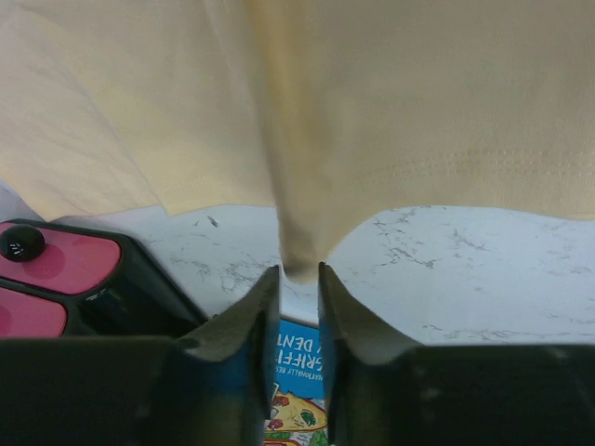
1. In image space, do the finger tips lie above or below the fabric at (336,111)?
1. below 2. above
1
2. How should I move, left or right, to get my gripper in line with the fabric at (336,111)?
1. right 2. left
1
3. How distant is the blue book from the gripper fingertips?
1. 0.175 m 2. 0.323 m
1
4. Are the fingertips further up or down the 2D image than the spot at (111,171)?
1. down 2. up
1
